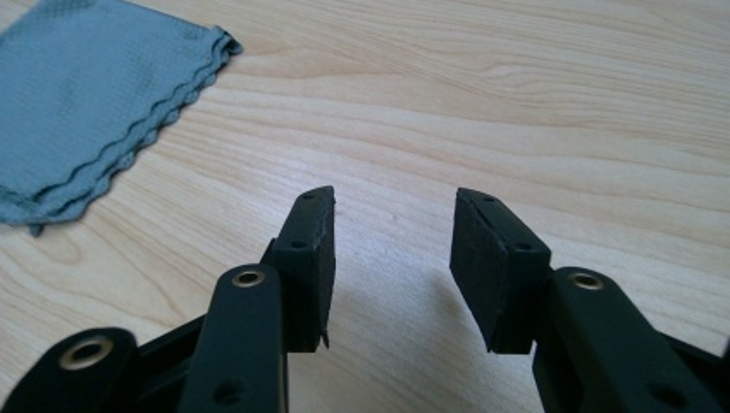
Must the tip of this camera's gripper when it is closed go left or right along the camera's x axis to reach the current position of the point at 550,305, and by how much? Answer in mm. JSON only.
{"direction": "right", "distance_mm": 25}

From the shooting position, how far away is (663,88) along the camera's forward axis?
6.18 inches

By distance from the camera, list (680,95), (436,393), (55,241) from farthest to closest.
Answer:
(680,95) > (55,241) > (436,393)

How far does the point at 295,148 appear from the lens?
0.15 m

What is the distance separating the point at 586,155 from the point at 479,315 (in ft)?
0.30

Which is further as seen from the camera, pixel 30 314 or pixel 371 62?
pixel 371 62

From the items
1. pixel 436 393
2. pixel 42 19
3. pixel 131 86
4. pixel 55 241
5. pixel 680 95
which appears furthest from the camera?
pixel 42 19

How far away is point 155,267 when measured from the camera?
125mm

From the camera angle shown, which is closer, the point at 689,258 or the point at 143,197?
the point at 689,258

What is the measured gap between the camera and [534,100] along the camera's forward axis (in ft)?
0.51

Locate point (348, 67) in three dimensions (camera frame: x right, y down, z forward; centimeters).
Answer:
(-0.7, -6.6, 17.5)

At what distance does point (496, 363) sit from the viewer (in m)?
0.10

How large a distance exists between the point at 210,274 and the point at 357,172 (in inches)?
2.45

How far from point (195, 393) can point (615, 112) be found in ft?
0.57

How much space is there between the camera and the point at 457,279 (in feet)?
0.36

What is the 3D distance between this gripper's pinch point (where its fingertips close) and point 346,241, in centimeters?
2.0

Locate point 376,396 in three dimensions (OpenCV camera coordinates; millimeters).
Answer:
(3, 51, 100)

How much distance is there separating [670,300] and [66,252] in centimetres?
19.6

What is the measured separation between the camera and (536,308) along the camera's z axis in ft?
0.24

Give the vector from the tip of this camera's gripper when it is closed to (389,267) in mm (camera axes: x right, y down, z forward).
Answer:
(-1, 11, 8)

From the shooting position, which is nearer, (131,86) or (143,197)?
(143,197)

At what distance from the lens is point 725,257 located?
11.6cm

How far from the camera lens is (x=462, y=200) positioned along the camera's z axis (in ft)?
0.30

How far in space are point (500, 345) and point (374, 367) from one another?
41 mm

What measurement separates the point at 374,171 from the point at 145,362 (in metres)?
0.10

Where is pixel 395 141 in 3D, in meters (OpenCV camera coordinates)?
(0.013, -0.026, 0.148)

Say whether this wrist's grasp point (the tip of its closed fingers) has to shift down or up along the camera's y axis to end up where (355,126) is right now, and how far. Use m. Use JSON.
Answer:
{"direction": "up", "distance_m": 0.042}
